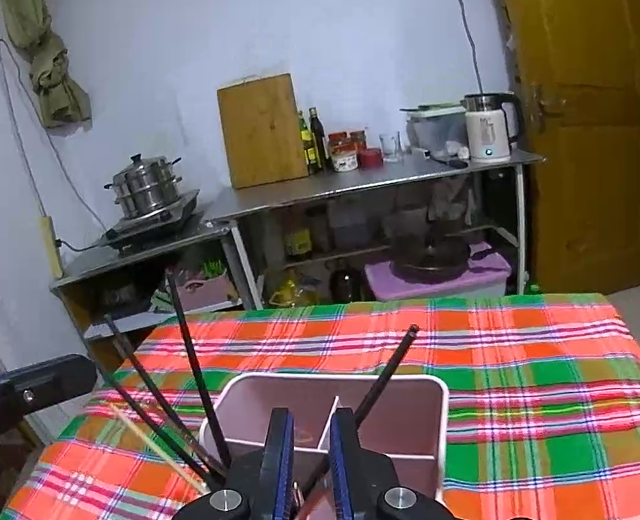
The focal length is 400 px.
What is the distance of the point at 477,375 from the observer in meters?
0.398

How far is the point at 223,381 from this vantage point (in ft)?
1.574

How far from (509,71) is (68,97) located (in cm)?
193.2

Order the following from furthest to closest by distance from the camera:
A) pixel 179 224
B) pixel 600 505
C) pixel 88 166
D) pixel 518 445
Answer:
1. pixel 88 166
2. pixel 179 224
3. pixel 518 445
4. pixel 600 505

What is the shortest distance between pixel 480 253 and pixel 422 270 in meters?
0.284

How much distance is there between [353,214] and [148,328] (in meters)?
0.943

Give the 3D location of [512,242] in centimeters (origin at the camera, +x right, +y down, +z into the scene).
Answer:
(74.9, -9.0, 144.9)

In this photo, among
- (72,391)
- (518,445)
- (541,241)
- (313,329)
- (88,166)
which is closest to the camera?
(72,391)

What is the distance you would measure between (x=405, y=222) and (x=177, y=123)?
3.450 ft

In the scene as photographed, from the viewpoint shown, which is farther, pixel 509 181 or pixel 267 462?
pixel 509 181

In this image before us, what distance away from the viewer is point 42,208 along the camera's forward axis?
1.276 metres

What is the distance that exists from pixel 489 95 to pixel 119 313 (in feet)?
5.190

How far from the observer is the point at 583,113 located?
1.282 metres

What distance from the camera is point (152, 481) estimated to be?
0.346 meters

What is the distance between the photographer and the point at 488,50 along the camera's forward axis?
4.991ft

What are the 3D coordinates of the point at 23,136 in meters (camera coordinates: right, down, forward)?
(-1.140, -0.539, 1.213)

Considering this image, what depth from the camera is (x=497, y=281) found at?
4.560ft

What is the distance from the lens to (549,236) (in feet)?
4.775

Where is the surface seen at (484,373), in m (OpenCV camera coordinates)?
(0.181, 0.119, 0.399)

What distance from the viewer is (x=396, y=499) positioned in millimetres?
71

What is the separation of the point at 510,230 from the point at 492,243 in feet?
0.362

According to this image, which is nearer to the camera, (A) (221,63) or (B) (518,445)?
(B) (518,445)
